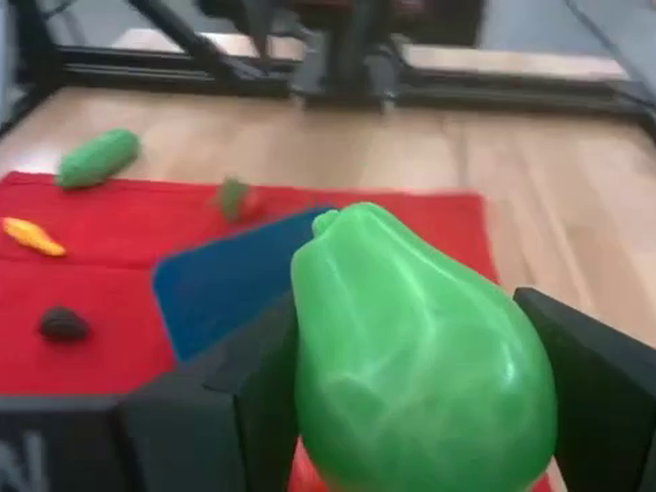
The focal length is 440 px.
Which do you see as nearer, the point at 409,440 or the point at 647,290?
the point at 409,440

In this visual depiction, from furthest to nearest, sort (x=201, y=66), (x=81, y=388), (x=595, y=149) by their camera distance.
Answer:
(x=201, y=66) > (x=595, y=149) > (x=81, y=388)

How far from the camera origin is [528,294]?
0.314 feet

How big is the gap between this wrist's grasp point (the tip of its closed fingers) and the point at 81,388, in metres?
0.263

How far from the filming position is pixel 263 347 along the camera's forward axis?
7.5cm

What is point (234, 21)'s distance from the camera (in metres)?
0.366

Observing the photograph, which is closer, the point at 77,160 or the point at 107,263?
the point at 107,263

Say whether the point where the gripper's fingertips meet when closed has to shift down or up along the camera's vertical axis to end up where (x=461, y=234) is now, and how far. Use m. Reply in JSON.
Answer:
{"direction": "up", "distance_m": 0.028}

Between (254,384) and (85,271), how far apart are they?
343 millimetres

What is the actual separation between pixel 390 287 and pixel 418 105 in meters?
0.504

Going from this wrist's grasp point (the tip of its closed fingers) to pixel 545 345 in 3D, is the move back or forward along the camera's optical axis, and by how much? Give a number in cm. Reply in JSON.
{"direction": "back", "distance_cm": 2.6}

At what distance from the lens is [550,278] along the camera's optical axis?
1.153 ft

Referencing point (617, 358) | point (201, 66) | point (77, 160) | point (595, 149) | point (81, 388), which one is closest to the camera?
point (617, 358)

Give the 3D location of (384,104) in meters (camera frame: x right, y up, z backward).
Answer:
(0.069, 0.171, -0.530)

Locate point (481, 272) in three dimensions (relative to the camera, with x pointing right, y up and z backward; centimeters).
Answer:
(12.6, -2.2, -35.2)

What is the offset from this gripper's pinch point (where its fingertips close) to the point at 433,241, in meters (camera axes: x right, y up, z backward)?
(0.072, 0.022, -0.270)

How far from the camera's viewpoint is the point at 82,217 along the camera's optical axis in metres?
0.403

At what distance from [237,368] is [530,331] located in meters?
0.053

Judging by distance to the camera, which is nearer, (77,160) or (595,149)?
(77,160)

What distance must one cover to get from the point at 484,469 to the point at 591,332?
32mm

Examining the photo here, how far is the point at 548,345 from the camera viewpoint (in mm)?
81

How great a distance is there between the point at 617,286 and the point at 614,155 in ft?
0.687

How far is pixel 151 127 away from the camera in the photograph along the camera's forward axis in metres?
0.509

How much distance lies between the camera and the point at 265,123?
1.698ft

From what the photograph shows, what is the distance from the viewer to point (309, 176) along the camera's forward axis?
1.464 ft

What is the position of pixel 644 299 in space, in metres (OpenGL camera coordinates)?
(0.255, -0.044, -0.334)

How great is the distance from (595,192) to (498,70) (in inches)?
10.04
